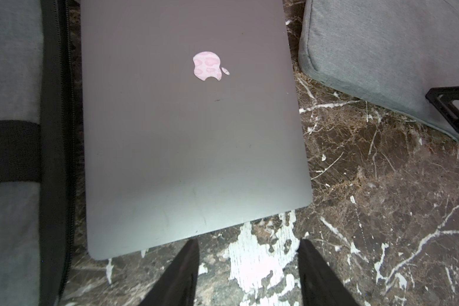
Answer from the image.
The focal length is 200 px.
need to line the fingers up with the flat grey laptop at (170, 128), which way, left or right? For the flat grey laptop at (170, 128), it's left.
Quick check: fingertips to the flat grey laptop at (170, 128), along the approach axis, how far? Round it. 4 in along the approach axis.
